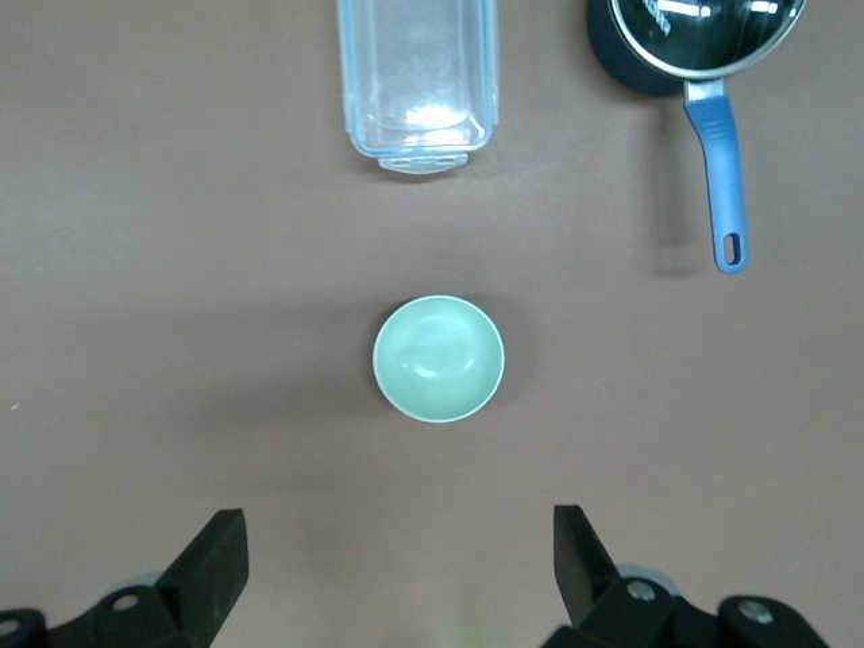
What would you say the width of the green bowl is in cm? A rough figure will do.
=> It measures about 14 cm.
